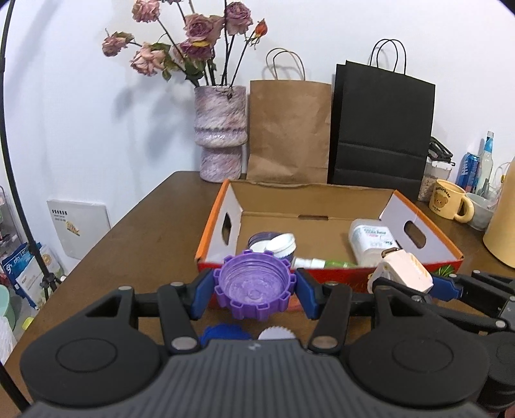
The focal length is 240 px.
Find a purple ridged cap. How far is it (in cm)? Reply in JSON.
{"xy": [254, 283], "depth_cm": 15.0}
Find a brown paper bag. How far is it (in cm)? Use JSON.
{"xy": [290, 112], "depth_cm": 56.1}
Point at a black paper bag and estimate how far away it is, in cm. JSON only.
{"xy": [381, 116], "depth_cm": 48.9}
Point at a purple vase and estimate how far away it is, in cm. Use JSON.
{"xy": [220, 119], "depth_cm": 52.3}
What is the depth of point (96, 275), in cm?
28.6
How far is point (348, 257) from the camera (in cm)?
35.5
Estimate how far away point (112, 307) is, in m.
0.080
